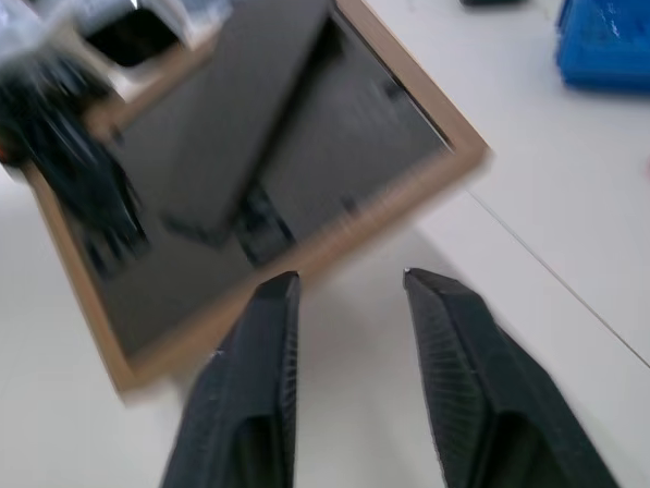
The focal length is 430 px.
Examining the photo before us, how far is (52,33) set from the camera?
0.569 feet

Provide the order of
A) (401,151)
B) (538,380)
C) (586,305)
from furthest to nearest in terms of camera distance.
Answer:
(586,305) > (401,151) > (538,380)

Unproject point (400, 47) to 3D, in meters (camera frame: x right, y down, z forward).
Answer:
(0.028, -0.074, 0.162)

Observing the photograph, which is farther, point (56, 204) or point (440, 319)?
point (56, 204)

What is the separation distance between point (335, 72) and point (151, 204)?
9.2 centimetres

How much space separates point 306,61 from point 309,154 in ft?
0.13

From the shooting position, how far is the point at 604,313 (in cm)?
23.1

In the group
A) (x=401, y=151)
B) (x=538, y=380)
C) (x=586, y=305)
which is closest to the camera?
(x=538, y=380)

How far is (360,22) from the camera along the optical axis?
6.61 inches

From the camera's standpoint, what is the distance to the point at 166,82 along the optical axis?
0.19 meters

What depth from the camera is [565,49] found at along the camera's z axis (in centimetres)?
32.5

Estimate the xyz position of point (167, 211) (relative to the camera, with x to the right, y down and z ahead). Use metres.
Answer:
(-0.064, -0.013, 0.173)

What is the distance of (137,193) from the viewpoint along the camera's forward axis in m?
0.18

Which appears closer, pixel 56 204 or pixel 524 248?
pixel 56 204

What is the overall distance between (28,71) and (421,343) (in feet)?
0.64

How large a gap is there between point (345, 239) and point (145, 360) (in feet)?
0.30

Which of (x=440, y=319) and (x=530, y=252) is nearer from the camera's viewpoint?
(x=440, y=319)

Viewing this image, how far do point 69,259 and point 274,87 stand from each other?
11.6 cm

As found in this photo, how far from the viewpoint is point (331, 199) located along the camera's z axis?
153 millimetres

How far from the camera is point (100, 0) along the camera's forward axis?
0.17m

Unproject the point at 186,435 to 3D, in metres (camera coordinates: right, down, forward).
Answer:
(-0.020, 0.027, 0.060)

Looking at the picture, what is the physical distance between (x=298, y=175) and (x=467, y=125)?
0.202 feet

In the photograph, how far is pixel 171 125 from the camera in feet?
0.59
